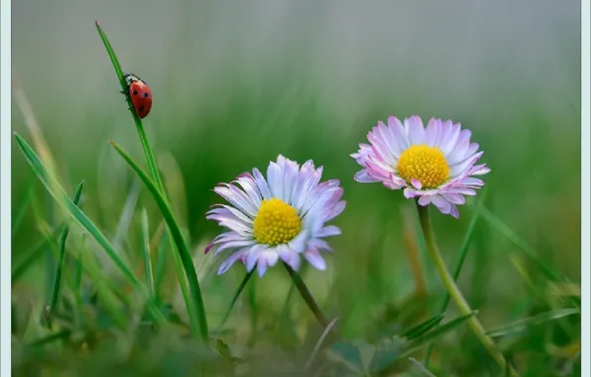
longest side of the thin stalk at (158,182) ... 5.4 centimetres
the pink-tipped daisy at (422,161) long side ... 2.2 centimetres
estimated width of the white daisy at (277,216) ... 2.3 centimetres
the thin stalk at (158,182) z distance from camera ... 18.5 centimetres
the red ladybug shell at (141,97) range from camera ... 19.6 centimetres
